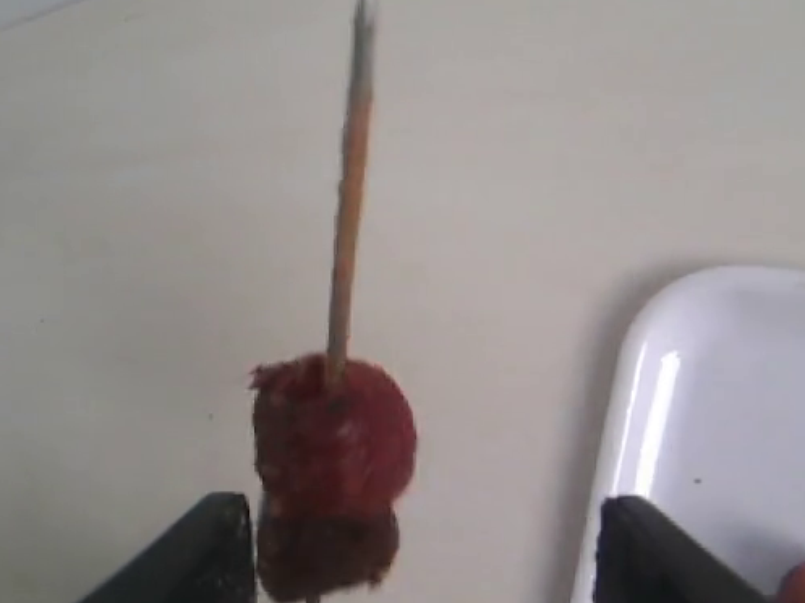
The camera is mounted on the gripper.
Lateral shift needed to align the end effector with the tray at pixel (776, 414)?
right: 0.100 m
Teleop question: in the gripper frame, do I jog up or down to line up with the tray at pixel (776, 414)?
down
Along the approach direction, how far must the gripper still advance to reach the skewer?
0.257 m
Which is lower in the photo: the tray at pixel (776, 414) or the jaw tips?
the jaw tips
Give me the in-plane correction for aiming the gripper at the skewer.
left: 0.024 m; up: 0.047 m
